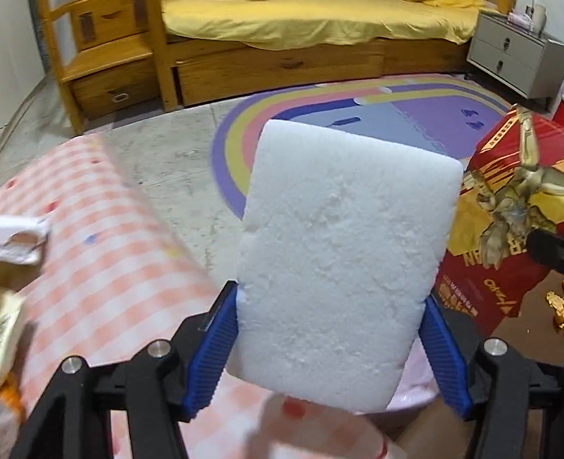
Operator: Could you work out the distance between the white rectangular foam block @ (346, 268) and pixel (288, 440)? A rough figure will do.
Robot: 12 cm.
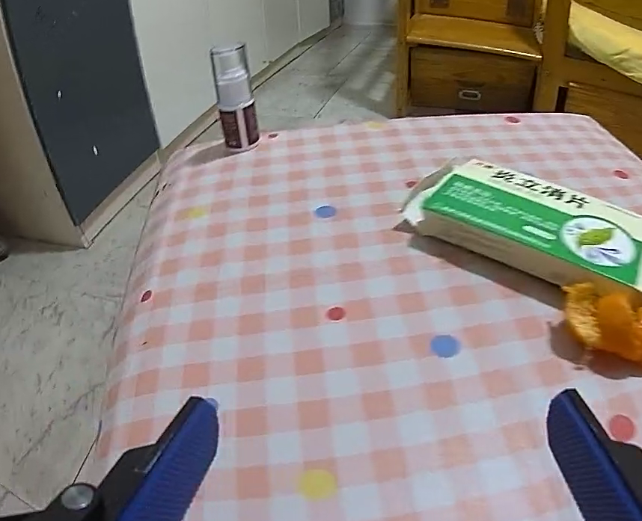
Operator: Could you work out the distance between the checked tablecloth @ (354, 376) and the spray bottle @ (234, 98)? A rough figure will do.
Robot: 27 cm.
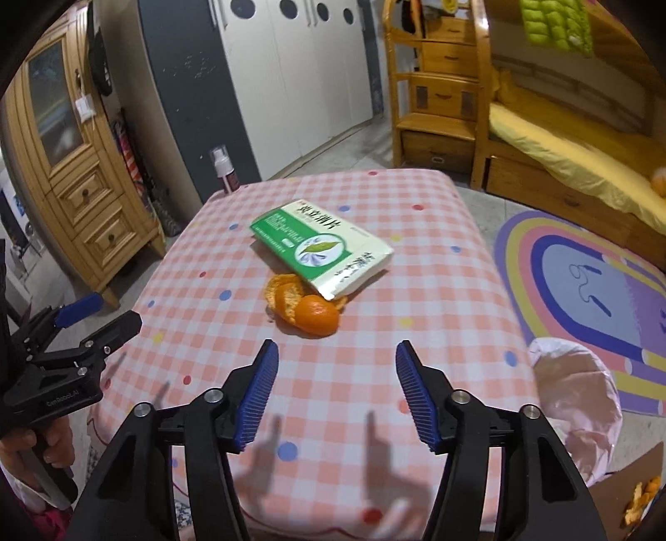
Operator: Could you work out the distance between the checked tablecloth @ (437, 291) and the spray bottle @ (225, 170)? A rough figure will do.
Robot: 41 cm.
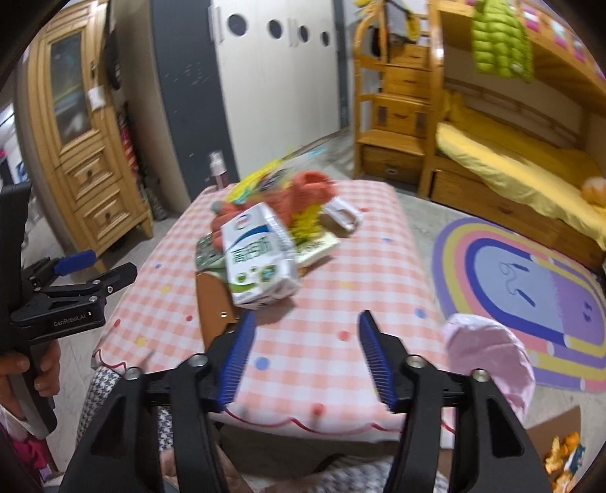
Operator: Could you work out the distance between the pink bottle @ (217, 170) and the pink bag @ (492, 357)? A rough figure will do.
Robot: 77 cm.
